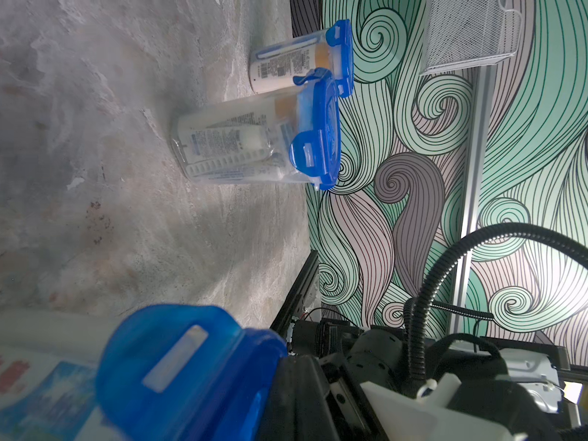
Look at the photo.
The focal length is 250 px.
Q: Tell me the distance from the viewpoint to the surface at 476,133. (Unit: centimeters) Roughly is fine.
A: 58 centimeters
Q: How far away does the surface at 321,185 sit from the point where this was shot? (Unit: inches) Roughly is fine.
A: 9 inches
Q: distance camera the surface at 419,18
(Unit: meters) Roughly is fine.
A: 0.55 meters
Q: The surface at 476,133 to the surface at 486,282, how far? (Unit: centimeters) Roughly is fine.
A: 38 centimeters
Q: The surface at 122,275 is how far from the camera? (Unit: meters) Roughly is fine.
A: 0.17 meters
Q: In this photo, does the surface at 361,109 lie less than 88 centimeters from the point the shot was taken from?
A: Yes
